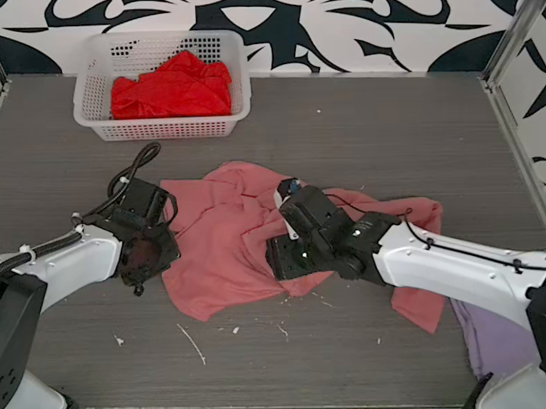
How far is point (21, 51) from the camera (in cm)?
122.9
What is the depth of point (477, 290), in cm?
52.0
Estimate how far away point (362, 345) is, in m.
0.849
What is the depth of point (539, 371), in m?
0.517
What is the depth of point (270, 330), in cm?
86.3
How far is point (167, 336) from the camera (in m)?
0.863
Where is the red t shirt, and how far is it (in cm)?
(186, 85), 113.9 cm
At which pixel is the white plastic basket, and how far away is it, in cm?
(130, 84), 118.8 cm
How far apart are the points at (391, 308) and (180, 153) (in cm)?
49.7
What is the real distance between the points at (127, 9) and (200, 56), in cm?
19.4
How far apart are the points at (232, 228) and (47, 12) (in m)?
0.622
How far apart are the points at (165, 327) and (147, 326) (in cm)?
3.0
